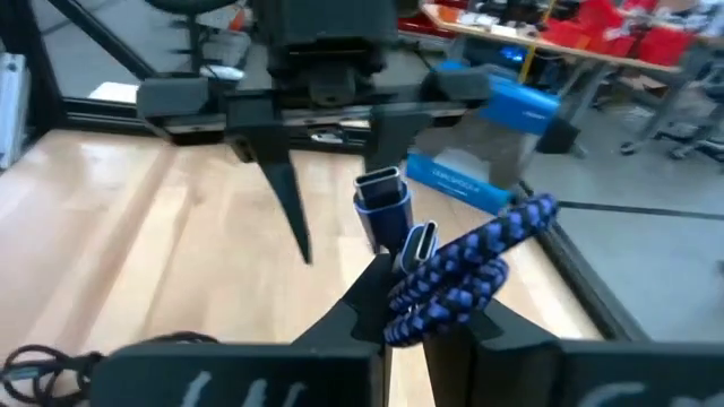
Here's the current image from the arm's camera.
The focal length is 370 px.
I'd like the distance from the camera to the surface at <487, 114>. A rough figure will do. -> 49 centimeters
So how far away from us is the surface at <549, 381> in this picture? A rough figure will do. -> 4 centimeters
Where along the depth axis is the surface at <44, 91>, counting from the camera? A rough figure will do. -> 50 centimeters
